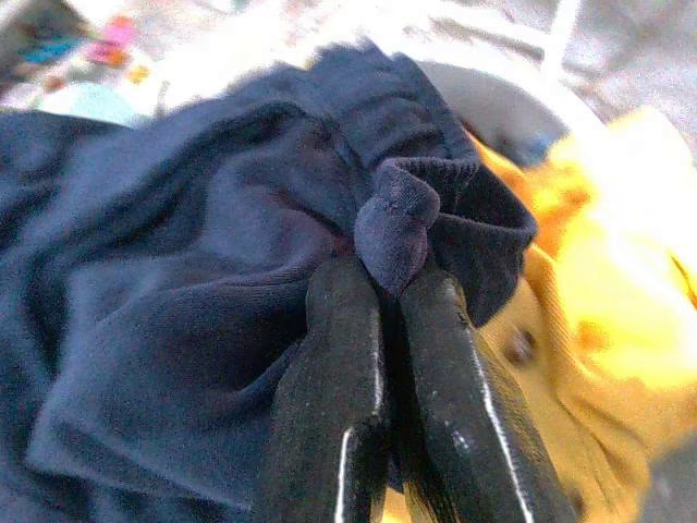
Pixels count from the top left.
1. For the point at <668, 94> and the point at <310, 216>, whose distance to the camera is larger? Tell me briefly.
Farther: the point at <668, 94>
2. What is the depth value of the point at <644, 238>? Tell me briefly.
About 6.2 in from the camera.
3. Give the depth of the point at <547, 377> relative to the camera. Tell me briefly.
About 6.1 in.
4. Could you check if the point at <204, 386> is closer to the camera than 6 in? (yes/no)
yes
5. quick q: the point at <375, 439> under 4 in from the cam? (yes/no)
yes
